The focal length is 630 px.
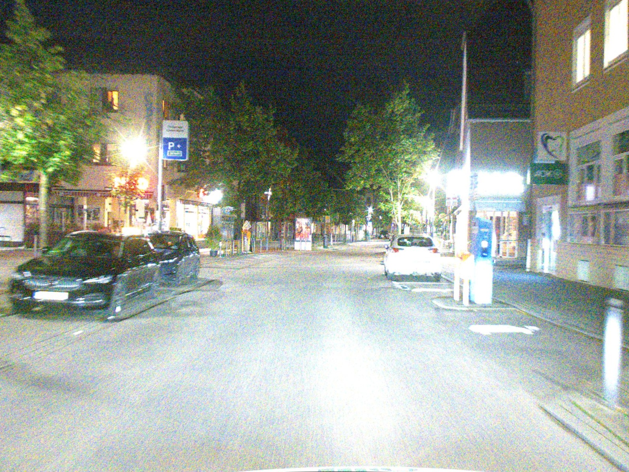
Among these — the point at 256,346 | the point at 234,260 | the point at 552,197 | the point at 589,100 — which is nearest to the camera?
the point at 256,346

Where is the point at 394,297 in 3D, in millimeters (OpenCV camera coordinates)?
(1911, 1388, 15047)

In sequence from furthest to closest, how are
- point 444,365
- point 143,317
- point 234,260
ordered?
point 234,260 → point 143,317 → point 444,365

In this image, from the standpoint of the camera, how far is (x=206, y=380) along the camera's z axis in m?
6.74

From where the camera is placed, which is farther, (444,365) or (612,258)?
(612,258)

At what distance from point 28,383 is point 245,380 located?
2219mm

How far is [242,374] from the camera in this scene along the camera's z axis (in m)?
7.07

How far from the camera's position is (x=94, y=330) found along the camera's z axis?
34.2 ft

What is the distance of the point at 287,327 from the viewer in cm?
1052

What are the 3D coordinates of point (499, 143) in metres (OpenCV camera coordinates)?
(9.17, -4.37, 31.11)

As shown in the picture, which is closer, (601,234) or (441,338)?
(441,338)

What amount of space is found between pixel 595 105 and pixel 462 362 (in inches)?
549

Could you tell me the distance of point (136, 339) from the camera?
9.28m

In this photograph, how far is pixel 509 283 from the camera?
722 inches

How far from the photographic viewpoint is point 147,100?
37.7 meters

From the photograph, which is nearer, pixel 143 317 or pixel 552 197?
pixel 143 317

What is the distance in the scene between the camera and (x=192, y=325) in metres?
10.7

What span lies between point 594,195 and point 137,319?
14075 mm

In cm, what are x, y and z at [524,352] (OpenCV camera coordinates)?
(275, 145, 825)

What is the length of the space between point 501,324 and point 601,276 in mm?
8991

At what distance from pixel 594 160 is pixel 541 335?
1137cm

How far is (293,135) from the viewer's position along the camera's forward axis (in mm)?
52571

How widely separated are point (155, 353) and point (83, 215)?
105ft
